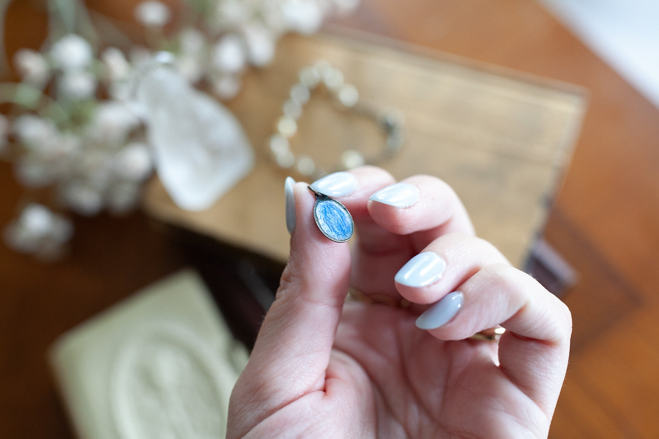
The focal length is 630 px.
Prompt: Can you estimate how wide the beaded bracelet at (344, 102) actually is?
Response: 63 mm.

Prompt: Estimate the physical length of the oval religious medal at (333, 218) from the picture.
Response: 21 mm.

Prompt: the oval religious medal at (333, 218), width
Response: 11 mm.

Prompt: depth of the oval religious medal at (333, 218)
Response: 201 mm.

